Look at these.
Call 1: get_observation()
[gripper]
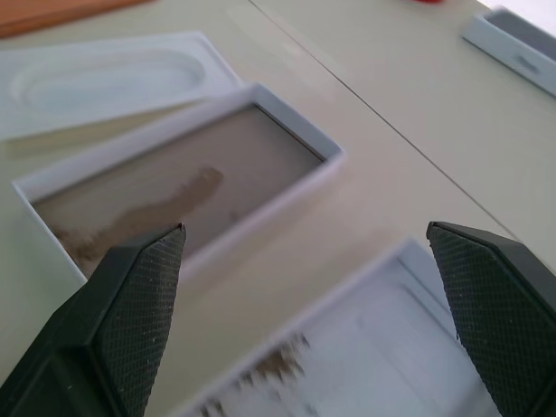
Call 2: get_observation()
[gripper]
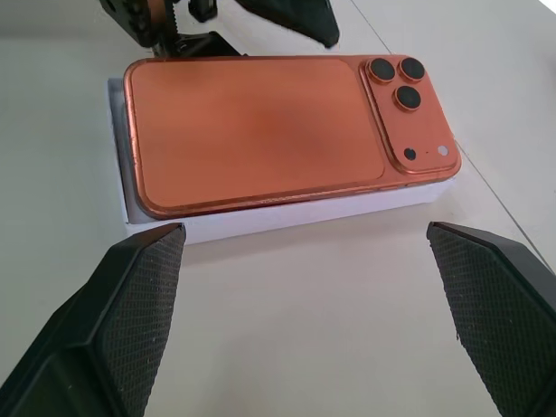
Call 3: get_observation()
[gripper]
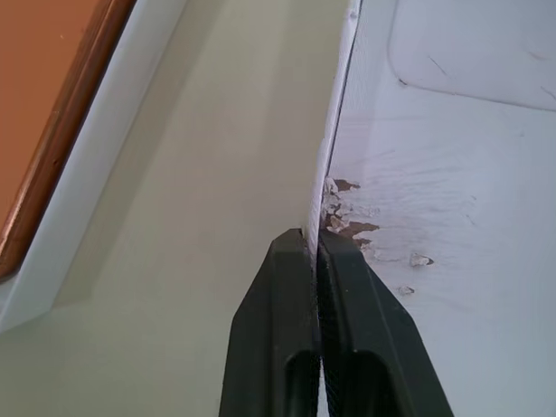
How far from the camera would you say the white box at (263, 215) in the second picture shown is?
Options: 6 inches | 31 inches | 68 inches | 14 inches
6 inches
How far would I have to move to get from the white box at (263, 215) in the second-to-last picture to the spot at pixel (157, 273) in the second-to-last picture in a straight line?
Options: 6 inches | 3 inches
3 inches
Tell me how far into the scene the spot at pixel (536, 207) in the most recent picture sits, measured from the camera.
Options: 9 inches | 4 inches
4 inches
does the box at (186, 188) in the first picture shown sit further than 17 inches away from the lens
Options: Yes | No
No
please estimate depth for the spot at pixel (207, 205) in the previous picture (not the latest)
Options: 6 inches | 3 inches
6 inches
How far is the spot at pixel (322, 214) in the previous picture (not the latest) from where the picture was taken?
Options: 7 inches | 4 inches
7 inches
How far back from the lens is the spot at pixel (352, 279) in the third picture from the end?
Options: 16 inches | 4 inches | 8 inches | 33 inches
8 inches
